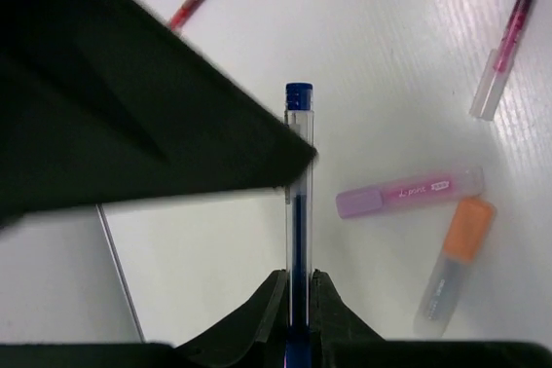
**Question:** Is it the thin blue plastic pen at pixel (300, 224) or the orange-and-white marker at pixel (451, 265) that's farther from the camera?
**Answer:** orange-and-white marker

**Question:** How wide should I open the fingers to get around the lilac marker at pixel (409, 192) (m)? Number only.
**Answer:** 0.022

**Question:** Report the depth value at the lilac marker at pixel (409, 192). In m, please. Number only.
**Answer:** 0.289

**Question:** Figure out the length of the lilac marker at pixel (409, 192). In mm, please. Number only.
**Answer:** 116

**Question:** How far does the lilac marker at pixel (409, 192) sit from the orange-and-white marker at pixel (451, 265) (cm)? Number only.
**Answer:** 6.3

